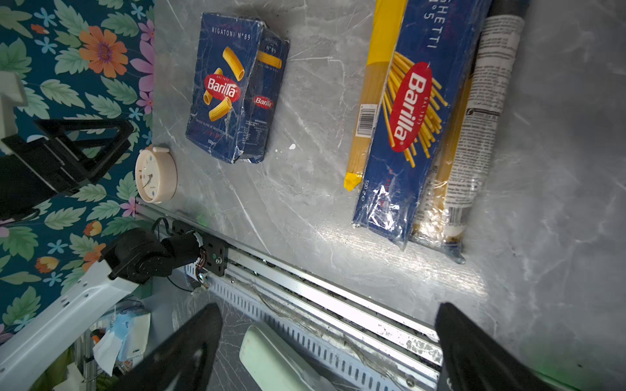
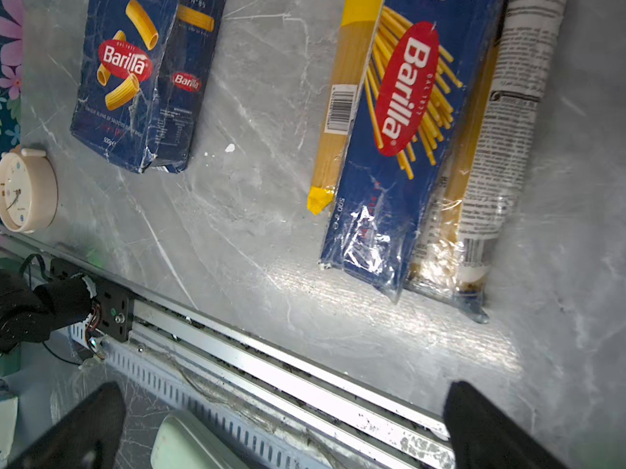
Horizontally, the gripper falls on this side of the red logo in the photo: left
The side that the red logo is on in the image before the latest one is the right.
